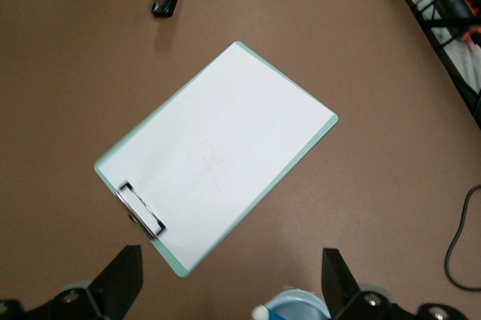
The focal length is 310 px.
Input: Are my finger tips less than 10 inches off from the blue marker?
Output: yes
